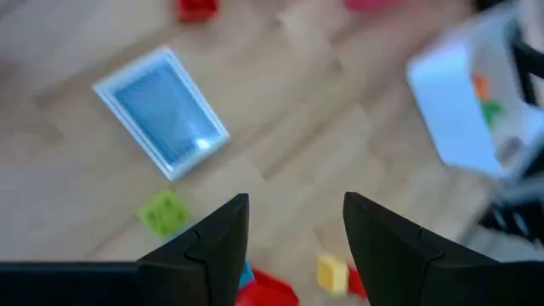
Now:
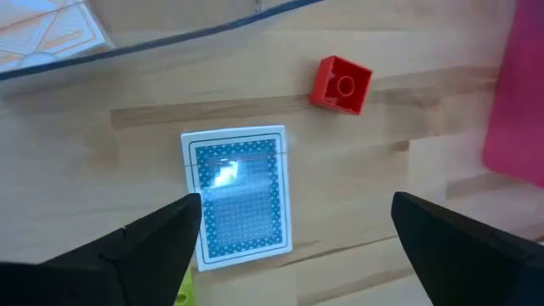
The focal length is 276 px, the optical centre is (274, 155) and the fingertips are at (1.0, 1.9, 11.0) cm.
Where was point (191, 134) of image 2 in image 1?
[103, 85]
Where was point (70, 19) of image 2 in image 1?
out of view
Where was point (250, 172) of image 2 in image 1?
[165, 93]
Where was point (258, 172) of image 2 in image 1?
[171, 90]
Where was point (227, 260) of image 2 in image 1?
[188, 164]
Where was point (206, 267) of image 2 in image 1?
[174, 175]
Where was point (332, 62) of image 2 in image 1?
out of view
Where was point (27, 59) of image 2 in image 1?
out of view
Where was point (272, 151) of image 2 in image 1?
[172, 71]
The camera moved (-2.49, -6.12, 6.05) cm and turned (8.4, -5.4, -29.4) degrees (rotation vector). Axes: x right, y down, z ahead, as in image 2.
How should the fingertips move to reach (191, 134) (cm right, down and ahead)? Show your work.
Same point in image 1: (103, 85)
Lens distortion: small
Corrected for the turn = (103, 85) rotated by (-8.4, 5.4, 29.4) degrees = (183, 66)
Disparity in y = 66 − 134 = -68 px
Pixels from centre = 66 − 155 = -89 px
Depth = (focal length × move down − pixels from centre × move ahead) ÷ disparity = (276 × (-6.12) − (-89) × 6.05) ÷ (-68) = (-1689.12 − (-538.45)) ÷ (-68) = -1150.67 ÷ (-68) = 16.9 cm
Right of the camera = (x − centre x) × depth ÷ focal length = (191 − 274) × 16.9 ÷ 276 = -5.1 cm
Down from the camera = (y − centre y) × depth ÷ focal length = (134 − 155) × 16.9 ÷ 276 = -1.3 cm
From the fingertips = (right, down, depth) − fingertips = (-5.1, -1.3, 16.9) − (1.0, 1.9, 11.0) = (-6.1, -3.2, 5.9) cm
Is that point where the fingertips would close? no
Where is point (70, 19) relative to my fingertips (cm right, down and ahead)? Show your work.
Same point in image 1: out of view, so can't triangulate
Depth ≈ 13.4 cm
Right of the camera = (x − centre x) × depth ÷ focal length = (70 − 274) × 13.4 ÷ 276 = -9.9 cm
Down from the camera = (y − centre y) × depth ÷ focal length = (19 − 155) × 13.4 ÷ 276 = -6.6 cm
From the fingertips = (right, down, depth) − fingertips = (-9.9, -6.6, 13.4) − (1.0, 1.9, 11.0) = (-10.9, -8.5, 2.4) cm
Is that point where the fingertips would close? no
